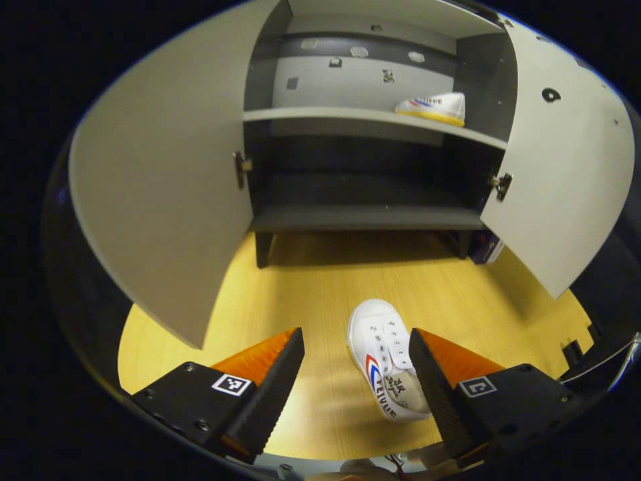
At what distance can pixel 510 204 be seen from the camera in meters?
0.27

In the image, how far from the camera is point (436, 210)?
39.7 cm

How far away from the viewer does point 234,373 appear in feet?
0.28

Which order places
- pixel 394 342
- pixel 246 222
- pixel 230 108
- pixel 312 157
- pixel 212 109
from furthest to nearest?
pixel 312 157, pixel 246 222, pixel 394 342, pixel 230 108, pixel 212 109

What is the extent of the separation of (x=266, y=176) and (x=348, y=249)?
289 millimetres

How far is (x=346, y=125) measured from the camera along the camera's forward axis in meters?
0.50

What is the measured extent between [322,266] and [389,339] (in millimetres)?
224

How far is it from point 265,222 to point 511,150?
47.5cm

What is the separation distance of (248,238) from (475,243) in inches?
22.43

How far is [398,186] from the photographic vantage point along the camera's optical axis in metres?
0.51

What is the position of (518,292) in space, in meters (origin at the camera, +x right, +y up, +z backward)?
(0.465, -0.146, -0.332)

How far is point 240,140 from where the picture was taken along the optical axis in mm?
264

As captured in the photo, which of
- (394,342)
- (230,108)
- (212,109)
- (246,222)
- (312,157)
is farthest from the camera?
(312,157)

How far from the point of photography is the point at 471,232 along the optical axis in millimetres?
415

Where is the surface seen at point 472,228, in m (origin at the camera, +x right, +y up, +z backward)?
(0.308, 0.029, -0.356)

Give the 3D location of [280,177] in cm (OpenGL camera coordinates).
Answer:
(-11.1, 19.0, -54.5)

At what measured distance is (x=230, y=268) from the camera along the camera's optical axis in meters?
0.44

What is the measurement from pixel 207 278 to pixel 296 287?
0.21 meters

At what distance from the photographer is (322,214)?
0.38 metres

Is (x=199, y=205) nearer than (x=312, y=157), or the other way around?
(x=199, y=205)

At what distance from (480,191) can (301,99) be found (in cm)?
50.7

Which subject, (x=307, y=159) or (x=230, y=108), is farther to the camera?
(x=307, y=159)

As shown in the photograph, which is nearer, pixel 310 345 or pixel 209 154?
pixel 209 154
